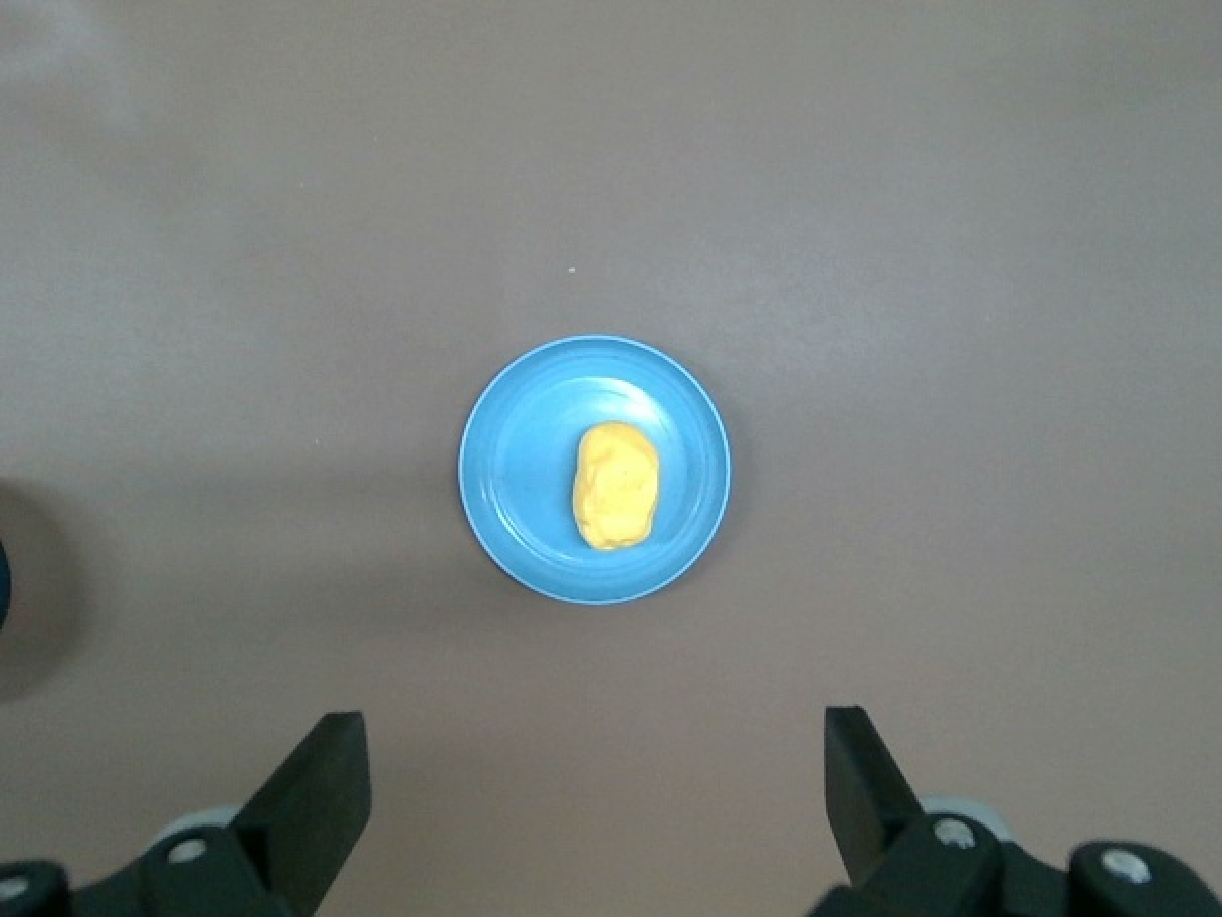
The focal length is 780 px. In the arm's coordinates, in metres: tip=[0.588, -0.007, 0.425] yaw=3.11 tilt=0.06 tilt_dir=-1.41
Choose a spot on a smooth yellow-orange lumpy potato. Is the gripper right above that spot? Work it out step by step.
Smooth yellow-orange lumpy potato: at (618, 465)
Spot straight below the gripper: (634, 493)
Offset right in the picture: about -0.011 m
Offset up in the picture: about 0.020 m
Picture right, in the arm's axes = (cos(yaw), sin(yaw)) = (cos(3.11), sin(3.11)) = (-1.000, 0.032)
Picture up, in the arm's axes = (-sin(yaw), cos(yaw)) = (-0.032, -1.000)
Move = offset right * picture right + offset up * picture up = -0.011 * (-1.000, 0.032) + 0.020 * (-0.032, -1.000) = (0.010, -0.020) m
Target = tip + move = (0.588, -0.007) + (0.010, -0.020) = (0.598, -0.027) m
Length of the move = sqrt(0.010^2 + (-0.020)^2) = 0.022 m
Lined up (within 0.02 m)? 0.022 >= 0.02, so no
